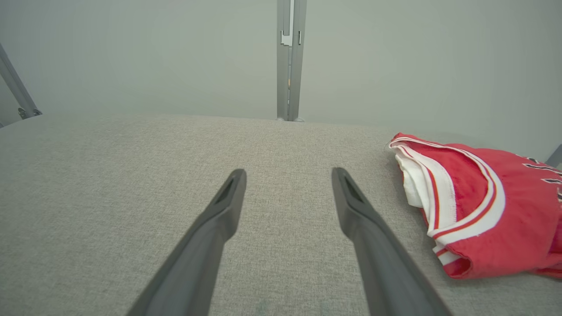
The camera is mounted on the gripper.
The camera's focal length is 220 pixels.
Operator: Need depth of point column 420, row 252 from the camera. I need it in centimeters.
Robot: Close to 20.6 cm.
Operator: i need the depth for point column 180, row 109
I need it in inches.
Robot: Roughly 30.4 in from the viewpoint.
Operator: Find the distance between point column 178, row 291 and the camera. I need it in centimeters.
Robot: It's about 5.5 cm away.
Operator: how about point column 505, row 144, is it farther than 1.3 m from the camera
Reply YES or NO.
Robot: NO.
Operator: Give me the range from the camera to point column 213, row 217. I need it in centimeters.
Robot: Approximately 7.7 cm.
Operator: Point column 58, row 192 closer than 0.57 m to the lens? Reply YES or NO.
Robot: YES.
